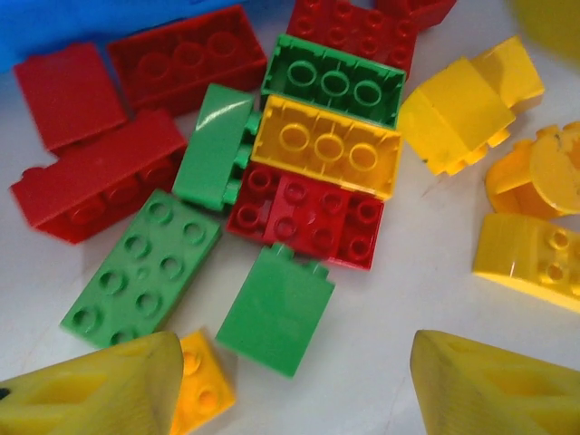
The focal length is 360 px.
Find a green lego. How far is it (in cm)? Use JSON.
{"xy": [148, 271], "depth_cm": 13.9}
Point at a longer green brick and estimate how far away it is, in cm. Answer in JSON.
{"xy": [208, 180], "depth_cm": 13.9}
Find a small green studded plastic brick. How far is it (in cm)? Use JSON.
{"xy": [314, 74], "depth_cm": 16.4}
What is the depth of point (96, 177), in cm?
13.3
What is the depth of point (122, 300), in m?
0.136
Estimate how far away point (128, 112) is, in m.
0.152
